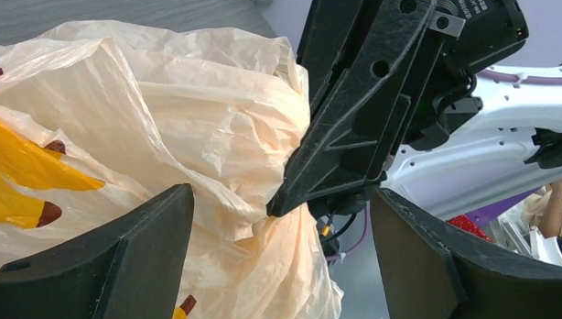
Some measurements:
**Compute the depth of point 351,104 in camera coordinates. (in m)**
The camera is 0.173 meters from point 351,104.

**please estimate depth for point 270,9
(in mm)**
Its depth is about 781 millimeters.

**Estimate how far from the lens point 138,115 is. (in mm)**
Its depth is about 138 millimeters.

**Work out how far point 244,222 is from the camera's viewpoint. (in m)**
Somewhere near 0.150 meters.

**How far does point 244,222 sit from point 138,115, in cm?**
Roughly 5.4 centimeters.

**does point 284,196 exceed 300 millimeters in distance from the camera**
Nope

